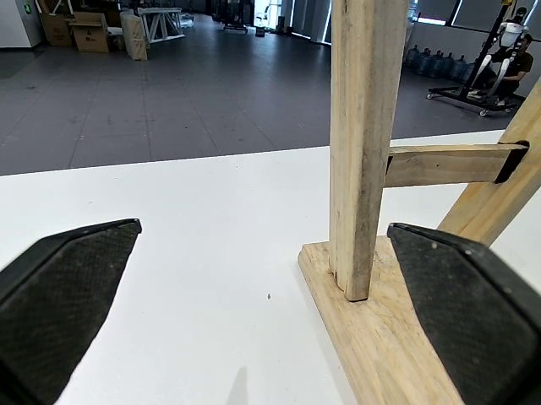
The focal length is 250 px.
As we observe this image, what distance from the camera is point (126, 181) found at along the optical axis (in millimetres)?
341

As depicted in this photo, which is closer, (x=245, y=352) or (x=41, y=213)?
(x=245, y=352)

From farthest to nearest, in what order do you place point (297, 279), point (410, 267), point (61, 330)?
point (297, 279) > point (410, 267) > point (61, 330)

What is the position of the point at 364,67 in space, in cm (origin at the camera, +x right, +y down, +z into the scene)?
(4.6, -7.3, 12.6)

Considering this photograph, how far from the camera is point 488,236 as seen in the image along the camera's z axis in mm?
201

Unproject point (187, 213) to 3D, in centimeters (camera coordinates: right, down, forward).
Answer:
(-9.9, -0.2, 30.5)

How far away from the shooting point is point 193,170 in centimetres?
37.8

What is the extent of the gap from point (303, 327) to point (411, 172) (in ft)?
0.468

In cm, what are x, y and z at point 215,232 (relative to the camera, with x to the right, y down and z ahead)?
(-6.2, 1.9, 28.6)

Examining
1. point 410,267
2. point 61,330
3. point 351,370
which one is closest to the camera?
point 61,330

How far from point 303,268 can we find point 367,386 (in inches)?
4.19

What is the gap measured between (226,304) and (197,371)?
5.3cm

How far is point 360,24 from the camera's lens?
11.9 cm

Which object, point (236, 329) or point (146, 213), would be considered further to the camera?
point (146, 213)

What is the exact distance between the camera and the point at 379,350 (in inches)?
7.00

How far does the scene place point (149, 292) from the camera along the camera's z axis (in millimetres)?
220

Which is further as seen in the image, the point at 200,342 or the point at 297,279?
the point at 297,279

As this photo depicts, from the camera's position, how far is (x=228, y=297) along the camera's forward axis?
0.223 m

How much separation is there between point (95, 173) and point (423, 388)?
417mm

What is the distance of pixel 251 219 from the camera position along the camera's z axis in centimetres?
30.8

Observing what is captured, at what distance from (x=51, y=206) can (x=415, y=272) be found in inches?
14.27

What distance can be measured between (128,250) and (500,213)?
0.240 m

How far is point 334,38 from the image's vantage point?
0.142 metres
